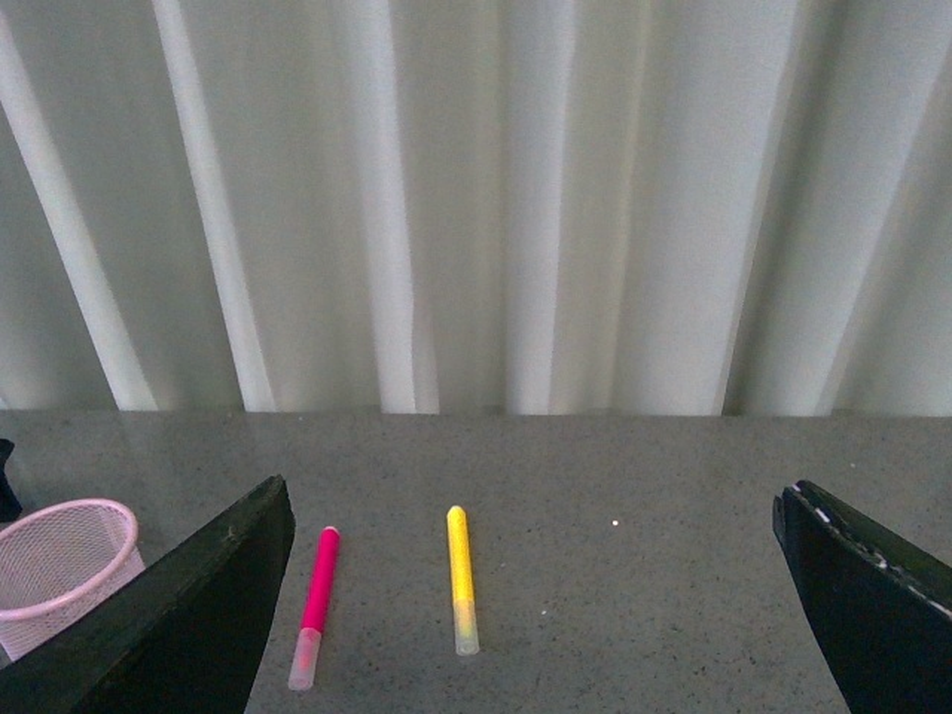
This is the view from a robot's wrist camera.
Determine the left-right offset of the pink cup from the fingertips. Answer: Best guess: 28 centimeters to the left.
Is the yellow marker on the gripper's right or left side? Answer: Should be left.
How far in front of the tool tip does the pink cup sit along the gripper's axis, ignoring sideways offset? Answer: The pink cup is 18 centimeters ahead.
Determine the axial distance between the fingertips and the yellow marker. Answer: Approx. 22 centimeters.
Sideways move to line up with the pink pen, please. Answer: Close to 13 centimeters to the left.
How much higher or lower than the tool line is the pink cup, as seen by the wrist camera? Answer: Go 24 centimeters down.
